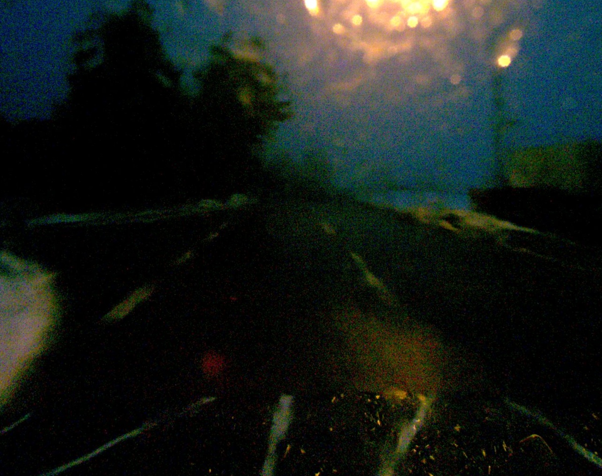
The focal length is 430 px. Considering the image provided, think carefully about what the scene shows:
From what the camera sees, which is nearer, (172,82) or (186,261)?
(186,261)

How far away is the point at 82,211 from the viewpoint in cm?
2107

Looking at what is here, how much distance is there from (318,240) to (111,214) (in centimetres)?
1409

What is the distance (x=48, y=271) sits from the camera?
8.24m

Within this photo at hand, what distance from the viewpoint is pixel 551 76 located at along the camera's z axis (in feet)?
4.47

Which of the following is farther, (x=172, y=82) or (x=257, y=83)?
(x=257, y=83)

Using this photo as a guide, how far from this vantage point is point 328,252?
9.16 meters

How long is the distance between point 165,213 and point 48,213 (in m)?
5.35

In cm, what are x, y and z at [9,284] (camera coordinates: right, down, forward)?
(-454, 72, 668)

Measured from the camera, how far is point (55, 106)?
24752 mm

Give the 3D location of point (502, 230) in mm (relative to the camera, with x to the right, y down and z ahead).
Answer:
(5347, -208, 11636)

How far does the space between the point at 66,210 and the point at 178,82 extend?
10648 millimetres

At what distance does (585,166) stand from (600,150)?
78 centimetres

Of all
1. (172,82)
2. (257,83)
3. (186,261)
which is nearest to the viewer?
(186,261)

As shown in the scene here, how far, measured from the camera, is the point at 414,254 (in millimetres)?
8661

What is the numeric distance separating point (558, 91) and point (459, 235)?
35.3 ft

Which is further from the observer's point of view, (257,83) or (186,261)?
(257,83)

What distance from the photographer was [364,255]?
870cm

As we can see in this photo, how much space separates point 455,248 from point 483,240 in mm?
1310

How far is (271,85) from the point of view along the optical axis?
43.6 metres

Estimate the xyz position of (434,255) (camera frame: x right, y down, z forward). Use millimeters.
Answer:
(2628, 328, 8631)

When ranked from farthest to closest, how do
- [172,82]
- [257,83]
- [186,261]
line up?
[257,83] → [172,82] → [186,261]

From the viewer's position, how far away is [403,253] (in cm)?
884
